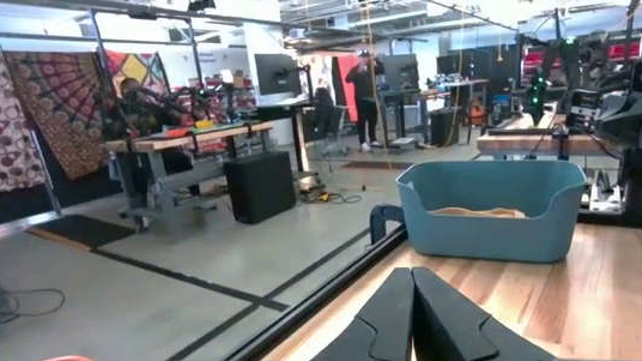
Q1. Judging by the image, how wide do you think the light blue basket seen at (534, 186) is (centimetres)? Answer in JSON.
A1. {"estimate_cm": 24.6}

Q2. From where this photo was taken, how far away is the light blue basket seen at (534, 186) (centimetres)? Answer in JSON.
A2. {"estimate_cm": 67.2}

